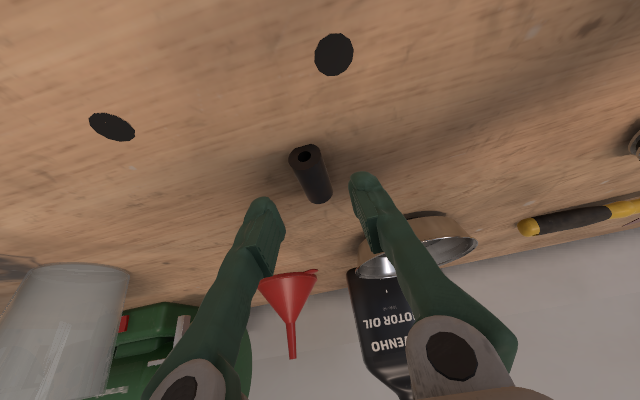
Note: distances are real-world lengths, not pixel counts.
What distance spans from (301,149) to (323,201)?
0.148 ft

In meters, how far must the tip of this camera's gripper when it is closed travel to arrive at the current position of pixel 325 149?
0.045

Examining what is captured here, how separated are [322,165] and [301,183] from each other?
0.066ft

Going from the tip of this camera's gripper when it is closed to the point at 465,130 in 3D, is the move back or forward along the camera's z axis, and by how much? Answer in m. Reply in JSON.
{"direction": "forward", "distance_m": 0.026}

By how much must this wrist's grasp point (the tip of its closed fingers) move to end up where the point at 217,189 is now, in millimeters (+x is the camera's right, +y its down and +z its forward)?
(-76, -12, 40)

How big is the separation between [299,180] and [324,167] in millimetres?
19

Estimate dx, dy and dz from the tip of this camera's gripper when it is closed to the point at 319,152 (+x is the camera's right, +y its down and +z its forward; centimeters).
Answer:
(0.3, -3.4, 0.9)

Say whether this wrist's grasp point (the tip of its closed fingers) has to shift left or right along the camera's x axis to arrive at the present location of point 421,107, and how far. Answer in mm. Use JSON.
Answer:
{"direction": "right", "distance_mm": 65}

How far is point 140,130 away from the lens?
12.4cm

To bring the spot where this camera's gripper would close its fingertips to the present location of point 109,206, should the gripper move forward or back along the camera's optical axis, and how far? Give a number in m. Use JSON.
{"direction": "forward", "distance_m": 0.037}

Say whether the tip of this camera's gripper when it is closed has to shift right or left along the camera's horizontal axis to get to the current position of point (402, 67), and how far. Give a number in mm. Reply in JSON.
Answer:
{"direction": "right", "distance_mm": 45}

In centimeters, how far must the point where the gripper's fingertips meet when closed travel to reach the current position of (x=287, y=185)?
5.7

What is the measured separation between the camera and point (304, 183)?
15.4cm

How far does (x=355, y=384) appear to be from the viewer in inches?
19.33

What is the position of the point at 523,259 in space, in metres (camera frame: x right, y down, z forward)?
(0.479, 0.140, 0.535)

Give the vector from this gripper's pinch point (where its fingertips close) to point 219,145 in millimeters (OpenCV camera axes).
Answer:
(-59, -38, 4)

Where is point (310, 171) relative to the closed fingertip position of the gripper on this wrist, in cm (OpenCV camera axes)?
(-0.3, -2.2, 0.7)

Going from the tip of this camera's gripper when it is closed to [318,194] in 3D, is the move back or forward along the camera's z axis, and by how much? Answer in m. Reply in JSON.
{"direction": "forward", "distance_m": 0.030}

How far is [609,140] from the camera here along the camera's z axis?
0.657ft

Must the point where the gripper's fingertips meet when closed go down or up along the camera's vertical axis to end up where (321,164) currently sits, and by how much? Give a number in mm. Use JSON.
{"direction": "up", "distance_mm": 27}
